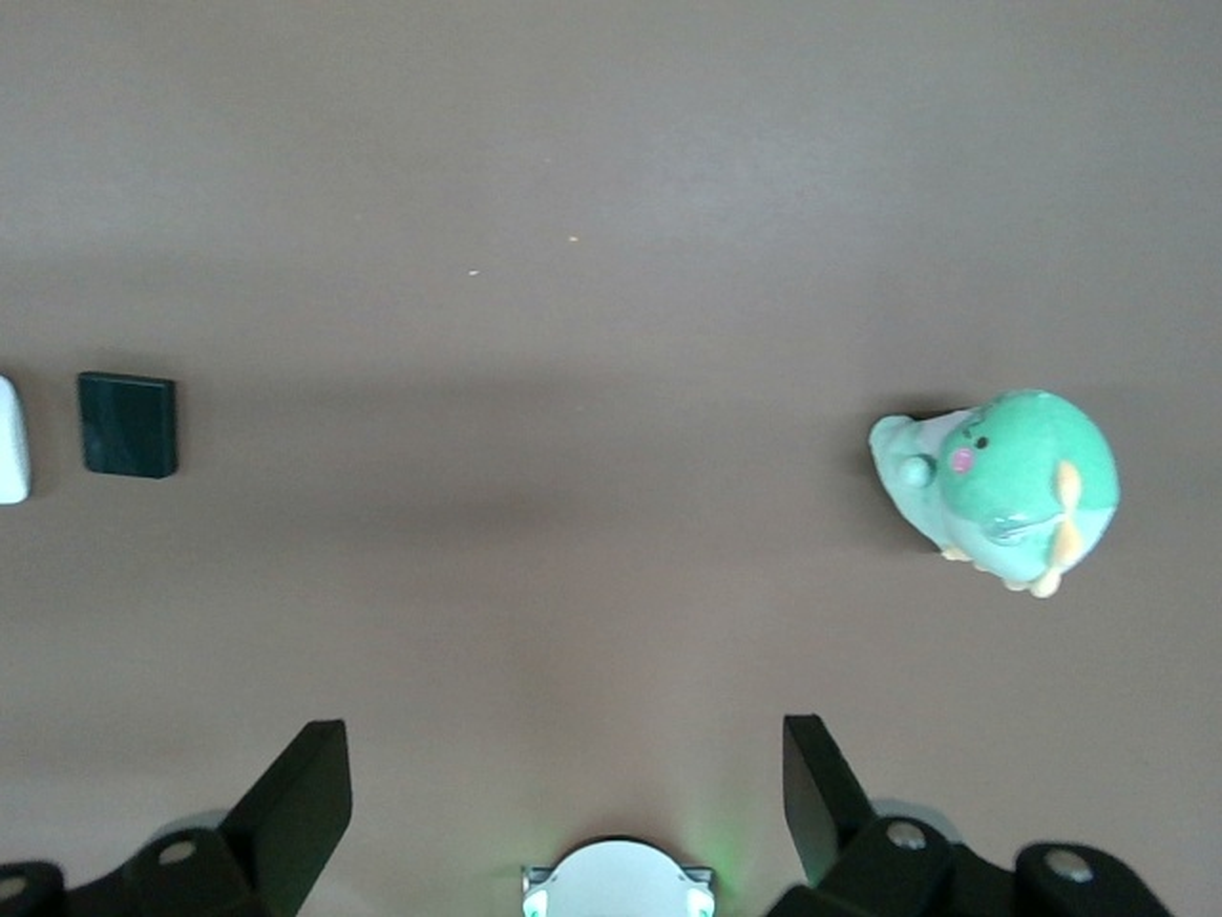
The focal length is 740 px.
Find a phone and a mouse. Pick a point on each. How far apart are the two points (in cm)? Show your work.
Phone: pixel (126, 426), depth ≈ 60.4 cm
Mouse: pixel (10, 438), depth ≈ 60.8 cm
Difference across the image ≈ 10.0 cm
Depth difference = 60.8 - 60.4 = 0.4 cm
Total distance = √(difference across the image² + depth difference²) = √(10.0² + 0.4²) = 10.0 cm
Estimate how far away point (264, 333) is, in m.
0.599
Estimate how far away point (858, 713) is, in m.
0.686
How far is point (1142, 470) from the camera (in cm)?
62.1
